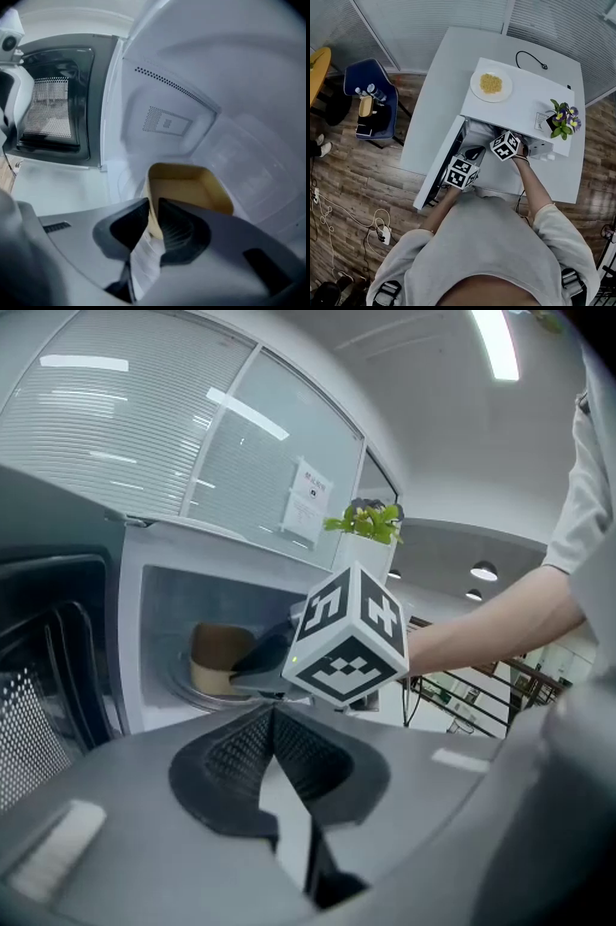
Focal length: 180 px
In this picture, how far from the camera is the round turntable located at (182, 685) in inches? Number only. 8.2
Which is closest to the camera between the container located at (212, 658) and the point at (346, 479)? container located at (212, 658)
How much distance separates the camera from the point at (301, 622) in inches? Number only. 6.1
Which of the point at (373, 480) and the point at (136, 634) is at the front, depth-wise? point at (136, 634)
